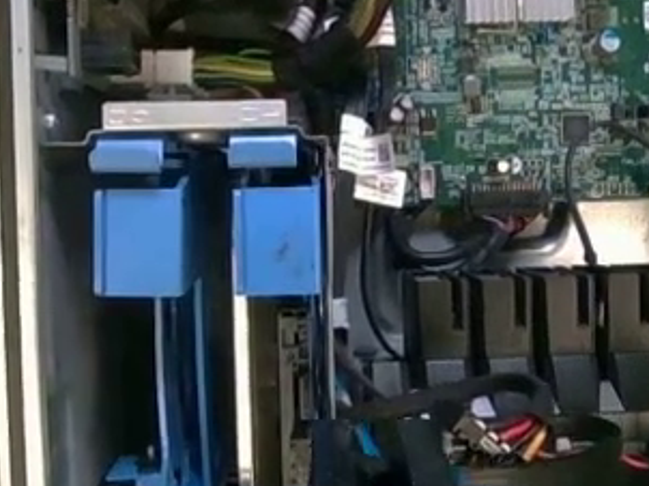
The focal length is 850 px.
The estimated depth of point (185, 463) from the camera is 24.4 centimetres.
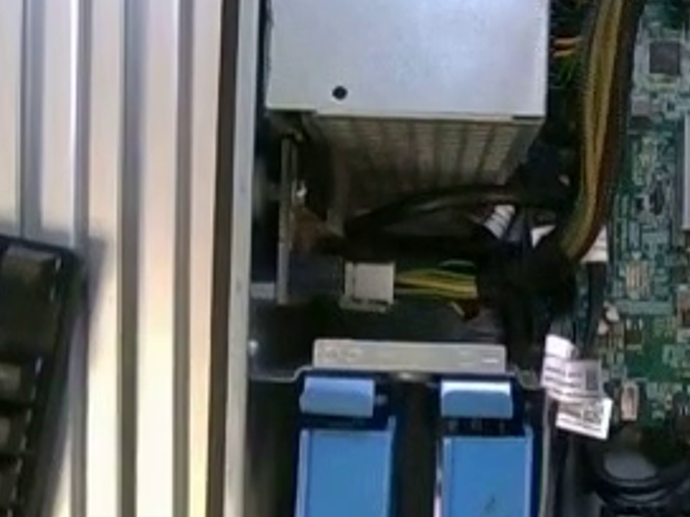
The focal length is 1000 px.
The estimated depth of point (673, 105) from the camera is 36.4 centimetres.
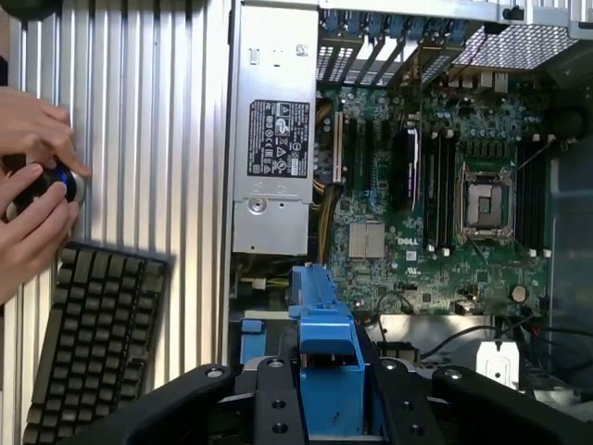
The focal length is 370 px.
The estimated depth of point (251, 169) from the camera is 30.5 centimetres.
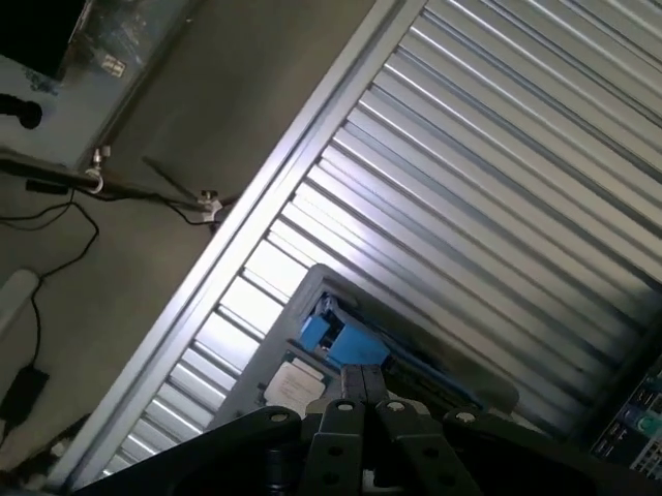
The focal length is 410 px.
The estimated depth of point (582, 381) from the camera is 36.0 centimetres.
